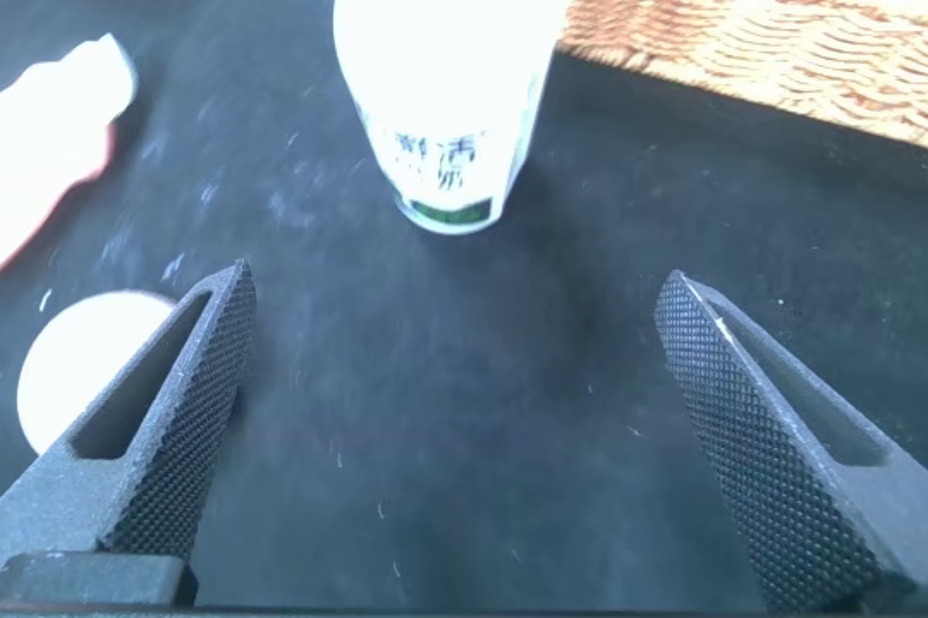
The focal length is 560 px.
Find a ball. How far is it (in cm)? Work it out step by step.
Location: (83, 359)
Endpoints: (19, 418), (135, 291)
Size in the image = √((135 − 19)² + (418 − 291)²) = 172 px
True size ≈ 6.4 cm
Distance from the camera = focal length × true size ÷ size in the image = 560 × 6.4 ÷ 172 = 20.8 cm
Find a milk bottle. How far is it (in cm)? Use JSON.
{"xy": [445, 103], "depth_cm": 13.3}
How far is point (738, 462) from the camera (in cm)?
9.7
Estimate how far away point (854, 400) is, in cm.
20.4
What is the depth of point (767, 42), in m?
0.197
